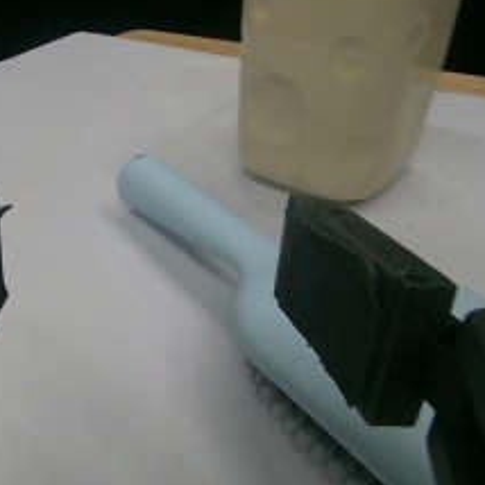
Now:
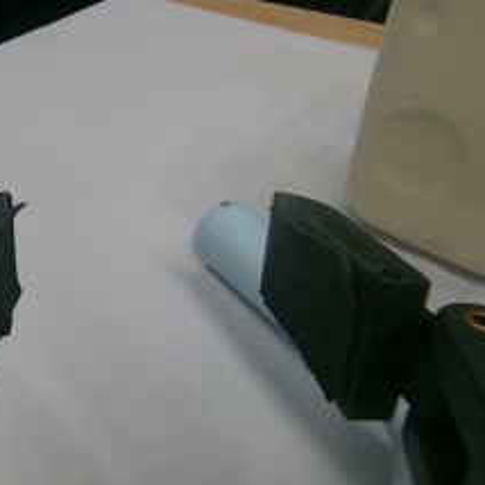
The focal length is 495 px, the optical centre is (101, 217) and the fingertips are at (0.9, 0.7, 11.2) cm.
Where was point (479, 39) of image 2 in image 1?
[293, 18]
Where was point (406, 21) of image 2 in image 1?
[250, 11]
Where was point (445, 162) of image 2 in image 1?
[291, 111]
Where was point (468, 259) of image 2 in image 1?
[322, 188]
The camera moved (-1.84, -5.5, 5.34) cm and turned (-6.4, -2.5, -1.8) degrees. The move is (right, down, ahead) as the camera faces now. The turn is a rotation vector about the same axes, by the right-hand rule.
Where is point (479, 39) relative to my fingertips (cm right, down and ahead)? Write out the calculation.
In image 1: (293, 18)
Lens distortion: small
With the camera's turn undone = (293, 18) rotated by (6.4, 2.5, 1.8) degrees = (337, -47)
Shift in x = 337 − 479 = -142 px
Pixels from centre = 337 − 101 = 236 px
Depth = (focal length × move right − pixels from centre × move ahead) / shift = (495 × (-1.84) − 236 × 5.34) / (-142) = (-910.8 − 1260.24) / (-142) = -2171.04 / (-142) = 15.3 cm
Right of the camera ≈ 11.8 cm
Down from the camera ≈ -5.6 cm
From the fingertips = (right, down, depth) − fingertips = (11.8, -5.6, 15.3) − (0.9, 0.7, 11.2) = (10.9, -6.3, 4.1) cm
Between the fingers? no
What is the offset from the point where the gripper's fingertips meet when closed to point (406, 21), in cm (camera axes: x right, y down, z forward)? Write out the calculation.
In image 1: (250, 11)
Lens distortion: small
With the camera's turn undone = (250, 11) rotated by (6.4, 2.5, 1.8) degrees = (291, -55)
Shift in x = 291 − 406 = -115 px
Pixels from centre = 291 − 101 = 190 px
Depth = (focal length × move right − pixels from centre × move ahead) / shift = (495 × (-1.84) − 190 × 5.34) / (-115) = (-910.8 − 1014.6) / (-115) = -1925.4 / (-115) = 16.7 cm
Right of the camera = (x − centre x) × depth / focal length = (406 − 101) × 16.7 / 495 = 10.3 cm
Down from the camera = (y − centre y) × depth / focal length = (21 − 217) × 16.7 / 495 = -6.6 cm
From the fingertips = (right, down, depth) − fingertips = (10.3, -6.6, 16.7) − (0.9, 0.7, 11.2) = (9.4, -7.3, 5.5) cm
Between the fingers? no
